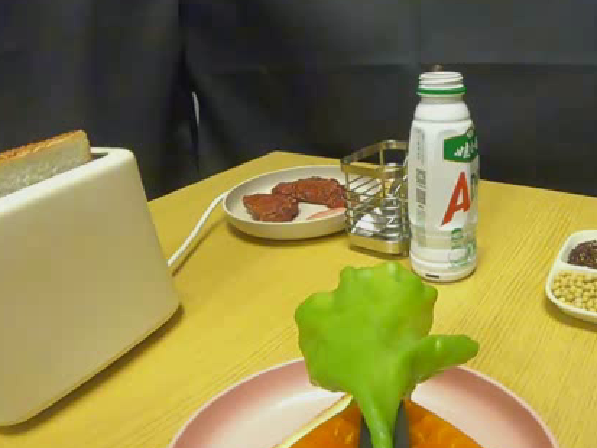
What is the depth value of the pink plate at 214,447? Use meters. Just the number.
=> 0.244
What is the true 3D distance from the white toaster at 44,295 to the pink plate at 214,447? Use meters. Just the number.
=> 0.161
I'd like the distance from the camera to the white bottle at 444,179. Use meters. Just the number.
=> 0.361
Need to know if the white toaster at 44,295 is further from the camera than pixel 570,229. Reply YES or NO.
=> NO
